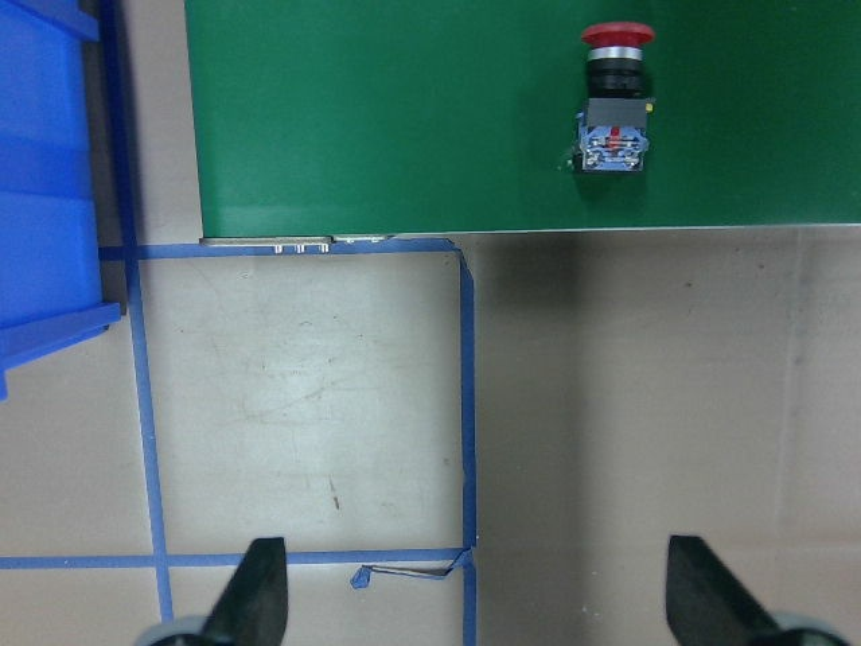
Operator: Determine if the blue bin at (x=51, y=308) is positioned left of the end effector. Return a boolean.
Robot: True
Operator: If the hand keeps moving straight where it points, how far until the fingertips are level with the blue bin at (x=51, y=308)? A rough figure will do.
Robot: Something like 9 in.
